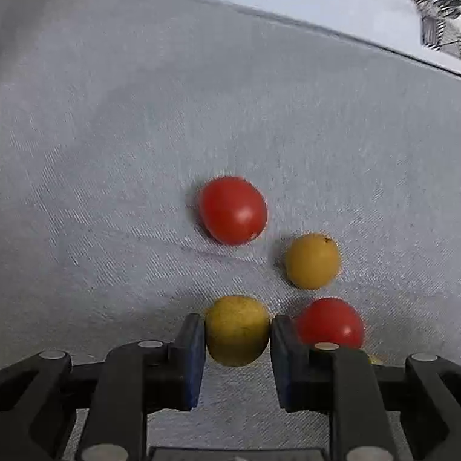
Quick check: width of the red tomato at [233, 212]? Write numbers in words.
Three centimetres.
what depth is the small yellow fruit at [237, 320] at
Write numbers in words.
Fourteen centimetres.
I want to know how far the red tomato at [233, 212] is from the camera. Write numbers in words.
Twenty-one centimetres.
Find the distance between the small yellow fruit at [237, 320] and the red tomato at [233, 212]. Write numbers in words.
Seven centimetres.
